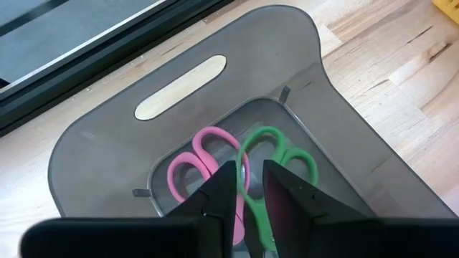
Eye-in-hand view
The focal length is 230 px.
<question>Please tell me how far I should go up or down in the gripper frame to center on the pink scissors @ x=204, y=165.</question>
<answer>Down: 0.9 in</answer>
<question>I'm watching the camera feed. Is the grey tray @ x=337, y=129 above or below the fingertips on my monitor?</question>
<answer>Above</answer>
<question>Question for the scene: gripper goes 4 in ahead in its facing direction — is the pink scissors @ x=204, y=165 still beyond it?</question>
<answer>No</answer>
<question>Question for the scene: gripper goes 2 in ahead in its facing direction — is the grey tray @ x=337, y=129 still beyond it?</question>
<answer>Yes</answer>
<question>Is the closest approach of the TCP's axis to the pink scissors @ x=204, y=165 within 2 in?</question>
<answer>Yes</answer>
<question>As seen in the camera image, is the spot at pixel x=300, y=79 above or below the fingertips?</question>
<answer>Above</answer>
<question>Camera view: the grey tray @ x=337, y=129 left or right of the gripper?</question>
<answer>Right</answer>
